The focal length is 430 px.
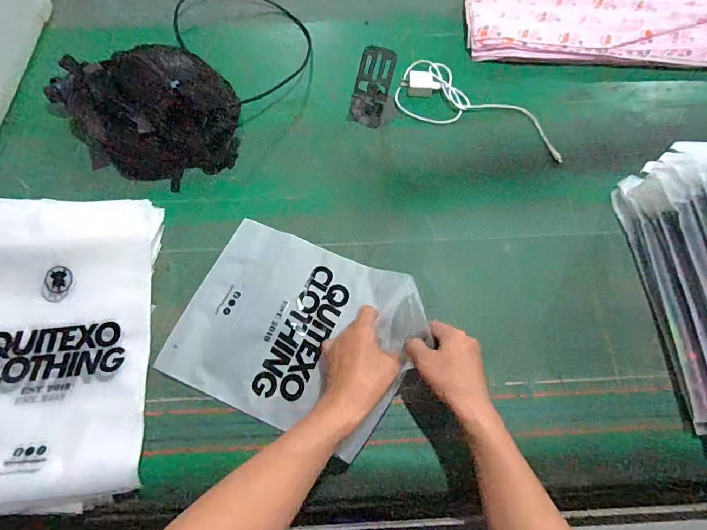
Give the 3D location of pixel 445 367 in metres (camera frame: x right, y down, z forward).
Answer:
(0.104, 0.115, 0.479)

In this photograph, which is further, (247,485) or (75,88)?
(75,88)

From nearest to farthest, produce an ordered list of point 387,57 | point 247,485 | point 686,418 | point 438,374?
point 247,485, point 438,374, point 686,418, point 387,57

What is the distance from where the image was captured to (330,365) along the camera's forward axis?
1.597ft

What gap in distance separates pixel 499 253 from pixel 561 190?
0.575 feet

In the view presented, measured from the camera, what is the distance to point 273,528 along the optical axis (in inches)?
14.72

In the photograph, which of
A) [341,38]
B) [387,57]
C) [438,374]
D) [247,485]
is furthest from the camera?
[341,38]

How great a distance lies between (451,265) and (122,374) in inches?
18.16

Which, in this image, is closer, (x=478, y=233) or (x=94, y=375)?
(x=94, y=375)

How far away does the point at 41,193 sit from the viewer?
67.8cm

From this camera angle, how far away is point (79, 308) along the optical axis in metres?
0.574

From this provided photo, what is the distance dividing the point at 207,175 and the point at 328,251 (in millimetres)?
248

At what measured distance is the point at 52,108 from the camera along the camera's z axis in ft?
2.337

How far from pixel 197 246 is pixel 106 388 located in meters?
0.231

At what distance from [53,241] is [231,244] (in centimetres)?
23.5

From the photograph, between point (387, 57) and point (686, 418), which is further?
point (387, 57)

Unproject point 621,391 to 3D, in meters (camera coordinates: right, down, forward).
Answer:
(0.346, 0.163, 0.547)

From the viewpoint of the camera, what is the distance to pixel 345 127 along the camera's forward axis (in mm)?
745

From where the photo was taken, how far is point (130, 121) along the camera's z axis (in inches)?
27.83

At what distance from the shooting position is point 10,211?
0.595m

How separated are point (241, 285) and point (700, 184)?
615 mm

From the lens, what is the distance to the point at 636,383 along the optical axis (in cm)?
54.9

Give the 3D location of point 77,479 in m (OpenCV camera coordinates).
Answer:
(-0.306, 0.239, 0.479)
